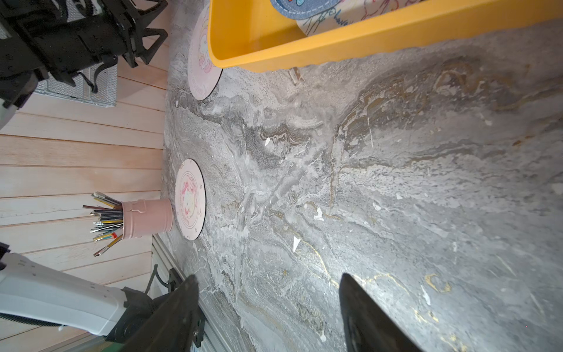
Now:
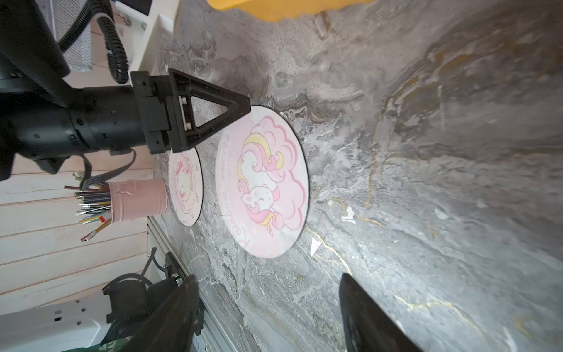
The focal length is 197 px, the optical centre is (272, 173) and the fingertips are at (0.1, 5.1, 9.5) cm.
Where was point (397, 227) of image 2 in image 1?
[350, 220]
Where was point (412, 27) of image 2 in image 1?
[349, 79]
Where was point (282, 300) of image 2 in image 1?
[272, 296]
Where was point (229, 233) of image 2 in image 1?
[227, 242]
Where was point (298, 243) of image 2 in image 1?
[283, 242]
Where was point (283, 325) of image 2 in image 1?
[273, 319]
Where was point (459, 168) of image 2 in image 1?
[384, 173]
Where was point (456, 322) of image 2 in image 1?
[393, 287]
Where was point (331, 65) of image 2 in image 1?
[301, 103]
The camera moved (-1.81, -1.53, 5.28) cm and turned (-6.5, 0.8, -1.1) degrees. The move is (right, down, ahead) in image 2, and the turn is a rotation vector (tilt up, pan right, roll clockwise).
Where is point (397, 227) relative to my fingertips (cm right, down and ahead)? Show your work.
In image 1: (350, 220)
Lens distortion: small
Without the rotation = (350, 220) rotated by (6.5, -0.8, 1.1) degrees = (345, 198)
Disparity in x = 345 - 397 = -52 px
Pixels from centre = 345 - 272 = 73 px
Depth = (focal length · move right - pixels from centre · move ahead) / disparity = (197 · (-1.81) - 73 · 5.28) / (-52) = (-356.57 - 385.44) / (-52) = -742.01 / (-52) = 14.3 cm
Right of the camera ≈ 9.1 cm
Down from the camera ≈ 3.7 cm
Offset = (right, down, depth) - fingertips = (9.1, 3.7, 14.3) - (0.1, 5.1, 9.5) = (9.0, -1.4, 4.8) cm
Between the fingers? no
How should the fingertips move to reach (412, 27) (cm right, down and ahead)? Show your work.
In image 1: (349, 79)
Lens distortion: small
Without the rotation = (349, 79) rotated by (6.5, -0.8, 1.1) degrees = (353, 52)
Disparity in x = 353 - 412 = -59 px
Pixels from centre = 353 - 272 = 81 px
Depth = (focal length · move right - pixels from centre · move ahead) / disparity = (197 · (-1.81) - 81 · 5.28) / (-59) = (-356.57 - 427.68) / (-59) = -784.25 / (-59) = 13.3 cm
Right of the camera ≈ 9.6 cm
Down from the camera ≈ -9.3 cm
Offset = (right, down, depth) - fingertips = (9.6, -9.3, 13.3) - (0.1, 5.1, 9.5) = (9.5, -14.4, 3.8) cm
Between the fingers? no
